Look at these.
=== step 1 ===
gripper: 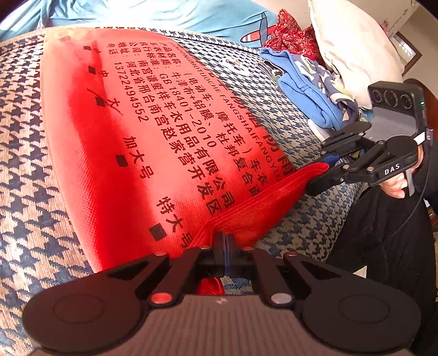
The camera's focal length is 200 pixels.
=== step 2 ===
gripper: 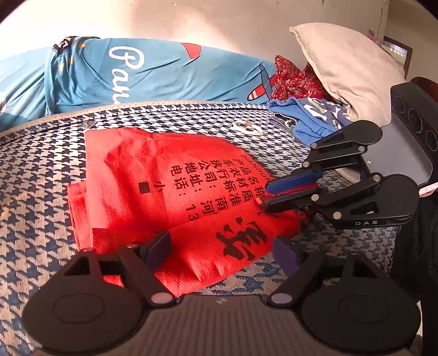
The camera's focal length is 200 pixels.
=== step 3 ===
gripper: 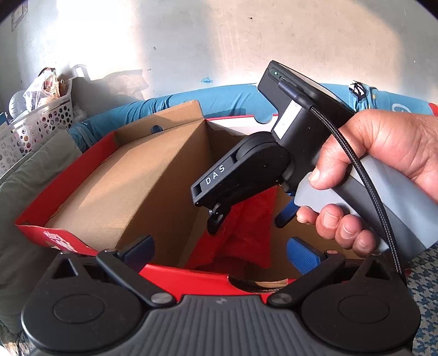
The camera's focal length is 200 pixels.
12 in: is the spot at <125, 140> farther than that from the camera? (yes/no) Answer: Yes.
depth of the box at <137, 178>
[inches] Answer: 9.6
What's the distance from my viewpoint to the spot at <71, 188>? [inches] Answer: 11.8
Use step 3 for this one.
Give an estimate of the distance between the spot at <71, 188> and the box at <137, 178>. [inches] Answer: 7.0
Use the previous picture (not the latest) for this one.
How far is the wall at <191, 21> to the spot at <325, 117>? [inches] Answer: 16.9
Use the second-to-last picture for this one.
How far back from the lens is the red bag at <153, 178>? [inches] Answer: 7.0
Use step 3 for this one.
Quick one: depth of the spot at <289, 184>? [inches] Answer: 6.6
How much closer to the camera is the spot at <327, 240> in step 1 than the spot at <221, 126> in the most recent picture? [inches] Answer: 5.1
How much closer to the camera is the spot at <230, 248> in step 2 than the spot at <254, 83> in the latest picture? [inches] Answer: 11.1
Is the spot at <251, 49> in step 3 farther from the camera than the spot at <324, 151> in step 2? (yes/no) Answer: Yes.
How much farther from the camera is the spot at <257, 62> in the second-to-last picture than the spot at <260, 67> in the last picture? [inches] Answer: 4.2
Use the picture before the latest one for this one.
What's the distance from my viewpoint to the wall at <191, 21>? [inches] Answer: 15.8
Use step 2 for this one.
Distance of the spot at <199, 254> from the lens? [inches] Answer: 5.5
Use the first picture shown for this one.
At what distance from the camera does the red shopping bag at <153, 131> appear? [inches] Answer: 7.2
